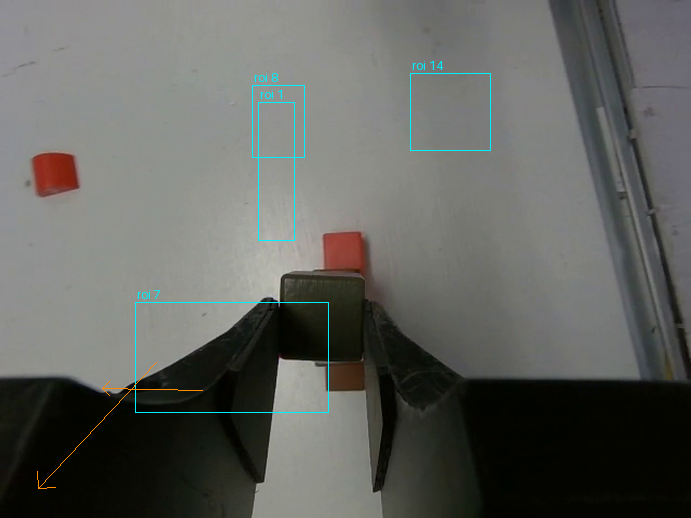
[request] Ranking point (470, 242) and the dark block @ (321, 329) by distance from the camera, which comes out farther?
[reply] point (470, 242)
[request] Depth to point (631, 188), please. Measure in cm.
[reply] 34 centimeters
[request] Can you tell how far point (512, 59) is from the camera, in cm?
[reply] 36 centimeters
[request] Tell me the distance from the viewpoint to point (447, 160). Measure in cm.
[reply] 35 centimeters
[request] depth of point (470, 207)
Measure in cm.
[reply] 35 centimeters
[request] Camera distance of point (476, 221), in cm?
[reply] 35 centimeters
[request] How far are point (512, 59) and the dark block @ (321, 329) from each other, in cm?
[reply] 33 centimeters
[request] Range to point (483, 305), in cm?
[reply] 34 centimeters
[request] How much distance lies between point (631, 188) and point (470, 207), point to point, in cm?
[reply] 13 centimeters
